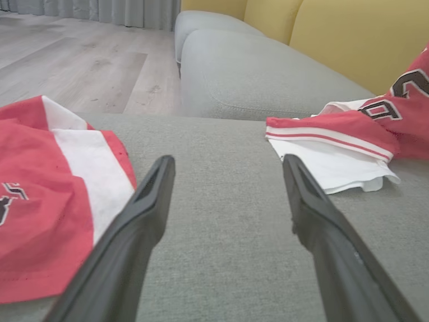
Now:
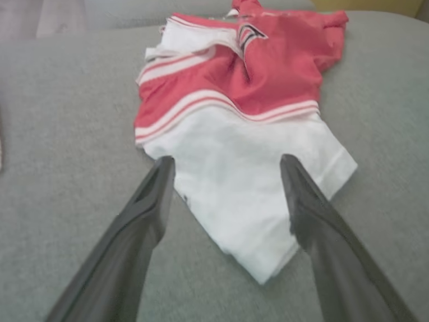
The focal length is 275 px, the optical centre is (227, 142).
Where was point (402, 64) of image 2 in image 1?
out of view
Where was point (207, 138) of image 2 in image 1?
hidden
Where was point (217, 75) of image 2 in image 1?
hidden
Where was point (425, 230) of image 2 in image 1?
out of view
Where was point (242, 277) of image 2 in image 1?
out of view
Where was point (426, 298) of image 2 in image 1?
out of view
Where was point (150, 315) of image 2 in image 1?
out of view
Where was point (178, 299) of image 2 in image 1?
out of view
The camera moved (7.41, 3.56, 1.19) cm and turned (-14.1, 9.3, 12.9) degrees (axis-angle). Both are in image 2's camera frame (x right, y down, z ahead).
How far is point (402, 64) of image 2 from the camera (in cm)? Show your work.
Match in image 1: out of view, so can't triangulate
Depth by eye ≈ 33.1 cm
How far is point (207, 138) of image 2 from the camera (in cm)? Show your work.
Match in image 1: hidden, so can't triangulate
Depth by eye ≈ 17.7 cm
